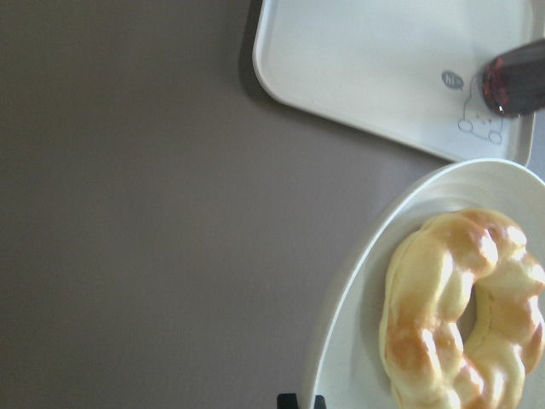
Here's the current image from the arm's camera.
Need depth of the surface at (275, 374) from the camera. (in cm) 32.2
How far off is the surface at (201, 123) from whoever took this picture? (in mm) 296
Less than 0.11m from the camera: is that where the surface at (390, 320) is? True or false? false
